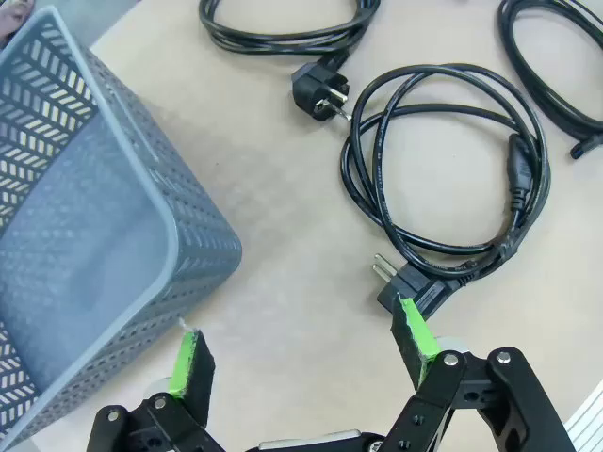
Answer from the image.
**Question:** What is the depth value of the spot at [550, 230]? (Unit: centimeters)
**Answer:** approximately 22.5 cm

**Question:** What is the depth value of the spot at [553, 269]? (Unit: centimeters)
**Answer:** approximately 22.2 cm

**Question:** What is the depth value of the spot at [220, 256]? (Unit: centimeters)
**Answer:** approximately 19.5 cm

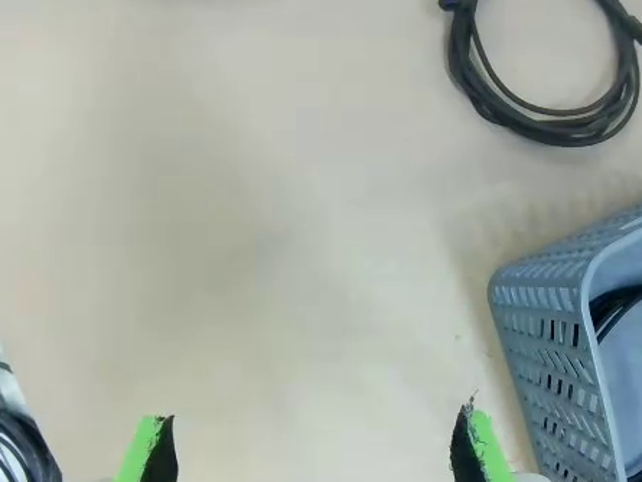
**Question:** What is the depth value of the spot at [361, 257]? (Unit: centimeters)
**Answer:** approximately 32.0 cm

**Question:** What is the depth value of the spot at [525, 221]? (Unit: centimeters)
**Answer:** approximately 33.2 cm

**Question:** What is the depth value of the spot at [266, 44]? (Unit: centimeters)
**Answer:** approximately 31.9 cm

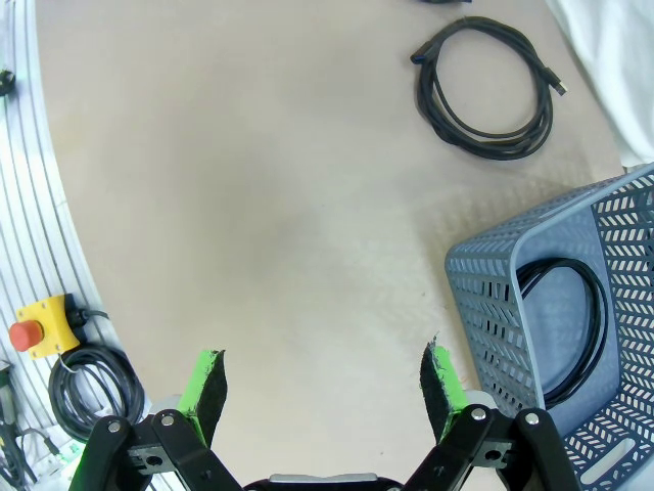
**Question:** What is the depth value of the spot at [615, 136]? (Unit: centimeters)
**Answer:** approximately 34.8 cm

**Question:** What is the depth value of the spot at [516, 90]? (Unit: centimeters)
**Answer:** approximately 33.3 cm

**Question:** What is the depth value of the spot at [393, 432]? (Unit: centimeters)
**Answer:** approximately 33.1 cm

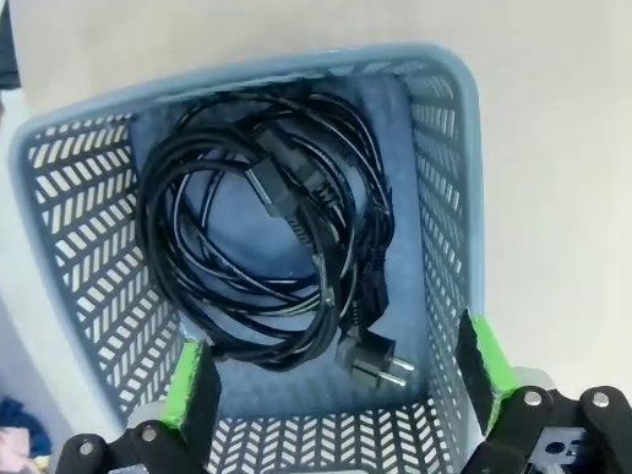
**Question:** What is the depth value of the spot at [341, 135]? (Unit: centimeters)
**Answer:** approximately 27.4 cm

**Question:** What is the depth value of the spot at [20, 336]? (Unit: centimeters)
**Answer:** approximately 156.1 cm

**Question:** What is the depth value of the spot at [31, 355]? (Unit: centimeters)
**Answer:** approximately 159.9 cm

